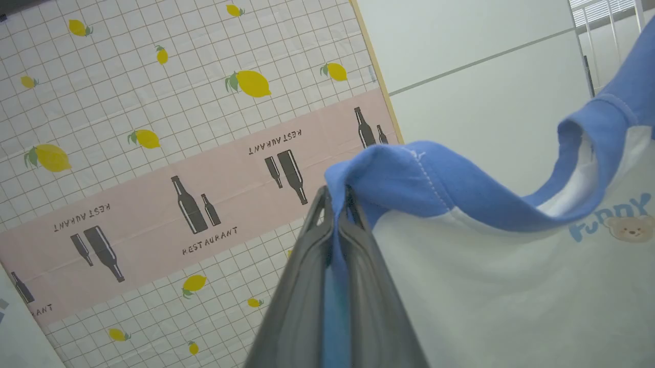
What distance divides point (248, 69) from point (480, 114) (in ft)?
3.129

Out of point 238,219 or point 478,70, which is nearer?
point 238,219

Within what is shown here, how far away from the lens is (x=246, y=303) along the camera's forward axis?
2.638 ft

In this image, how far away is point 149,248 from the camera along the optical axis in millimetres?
732

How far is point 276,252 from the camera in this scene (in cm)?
80.4

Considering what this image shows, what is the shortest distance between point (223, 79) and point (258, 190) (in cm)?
35.8

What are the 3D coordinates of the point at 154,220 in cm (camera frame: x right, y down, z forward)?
(-50.7, 13.5, 72.7)

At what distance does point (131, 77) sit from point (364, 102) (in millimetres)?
714

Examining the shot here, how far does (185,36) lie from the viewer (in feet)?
2.392

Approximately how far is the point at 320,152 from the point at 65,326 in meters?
0.949

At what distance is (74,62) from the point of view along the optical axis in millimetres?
678

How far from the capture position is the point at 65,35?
66.6 centimetres

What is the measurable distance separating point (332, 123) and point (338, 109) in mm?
57

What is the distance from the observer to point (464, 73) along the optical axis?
103.3 cm

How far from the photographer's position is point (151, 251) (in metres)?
0.733

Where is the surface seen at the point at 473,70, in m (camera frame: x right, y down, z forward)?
(0.624, -0.441, 1.038)

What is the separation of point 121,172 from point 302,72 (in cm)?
62.8

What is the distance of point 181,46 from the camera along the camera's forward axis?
730mm

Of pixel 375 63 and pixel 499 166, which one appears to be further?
pixel 499 166

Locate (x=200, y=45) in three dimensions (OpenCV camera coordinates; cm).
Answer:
(-37.7, -38.7, 74.0)

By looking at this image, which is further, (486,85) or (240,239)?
(486,85)
